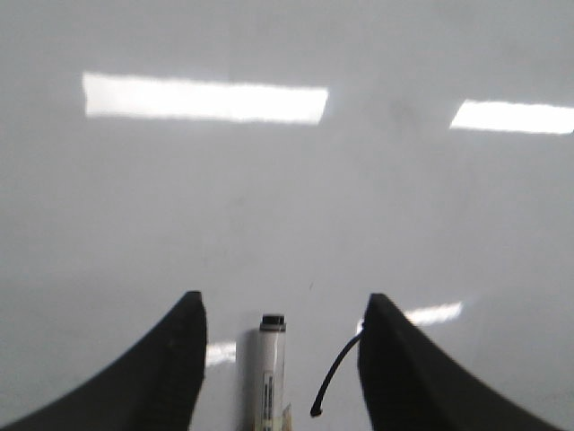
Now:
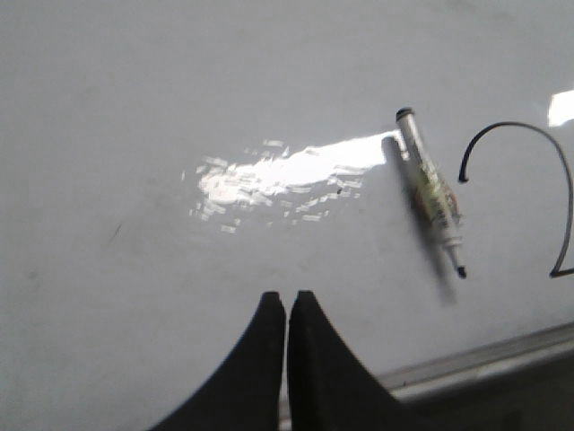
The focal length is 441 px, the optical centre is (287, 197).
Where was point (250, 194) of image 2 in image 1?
out of view
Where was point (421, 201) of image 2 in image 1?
out of view
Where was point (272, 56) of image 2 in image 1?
[111, 169]
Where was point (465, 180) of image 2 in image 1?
[318, 413]
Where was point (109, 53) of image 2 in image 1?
out of view
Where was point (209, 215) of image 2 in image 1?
out of view
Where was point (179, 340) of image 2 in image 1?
out of view
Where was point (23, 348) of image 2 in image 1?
out of view
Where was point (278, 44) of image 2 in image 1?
[128, 148]
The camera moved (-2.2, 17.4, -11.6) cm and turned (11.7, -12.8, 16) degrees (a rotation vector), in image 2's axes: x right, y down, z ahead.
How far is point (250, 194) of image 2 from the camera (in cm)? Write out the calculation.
Match in image 1: out of view, so can't triangulate
Depth by eye ≈ 31.0 cm
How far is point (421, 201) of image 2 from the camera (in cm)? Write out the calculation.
Match in image 1: out of view, so can't triangulate
Depth by eye ≈ 32.4 cm
